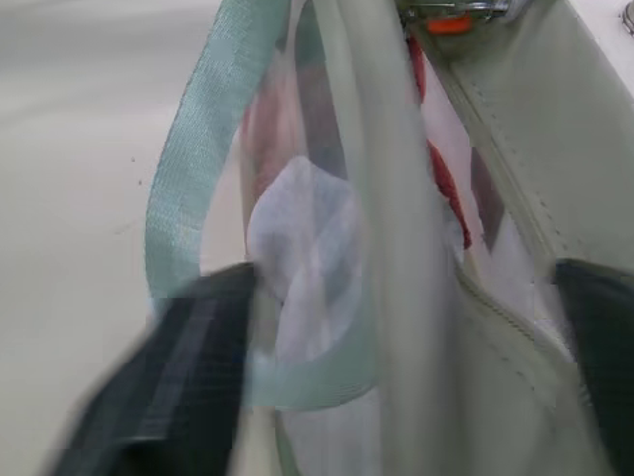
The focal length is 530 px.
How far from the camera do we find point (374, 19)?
106 mm

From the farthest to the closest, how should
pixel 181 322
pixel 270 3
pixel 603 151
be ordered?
pixel 270 3, pixel 603 151, pixel 181 322

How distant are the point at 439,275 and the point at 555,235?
0.142ft

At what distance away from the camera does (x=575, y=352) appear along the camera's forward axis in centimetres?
8.5

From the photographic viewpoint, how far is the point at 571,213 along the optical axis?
0.110m

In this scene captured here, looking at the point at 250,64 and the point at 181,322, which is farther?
the point at 250,64

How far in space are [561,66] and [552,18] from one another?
1.4 centimetres

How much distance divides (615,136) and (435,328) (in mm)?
67

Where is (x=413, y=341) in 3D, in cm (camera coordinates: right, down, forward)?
(1.4, 1.5, 7.6)

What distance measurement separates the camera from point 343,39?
108 millimetres

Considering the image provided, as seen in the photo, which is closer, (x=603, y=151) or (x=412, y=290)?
(x=412, y=290)

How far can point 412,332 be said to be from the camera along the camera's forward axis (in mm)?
77

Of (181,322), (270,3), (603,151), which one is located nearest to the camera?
(181,322)

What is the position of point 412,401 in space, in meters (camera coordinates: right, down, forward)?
(0.013, 0.023, 0.073)

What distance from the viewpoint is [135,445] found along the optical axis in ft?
0.198

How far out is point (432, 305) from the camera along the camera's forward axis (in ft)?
0.259

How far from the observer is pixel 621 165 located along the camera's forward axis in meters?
0.108

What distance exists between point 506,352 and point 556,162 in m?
0.048

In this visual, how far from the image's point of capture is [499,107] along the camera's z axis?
128 mm

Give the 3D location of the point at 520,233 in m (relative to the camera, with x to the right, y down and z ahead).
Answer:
(0.045, -0.001, 0.115)

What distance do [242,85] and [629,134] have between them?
107 millimetres

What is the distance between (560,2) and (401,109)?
2.56 inches

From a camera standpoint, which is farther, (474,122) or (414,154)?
(474,122)
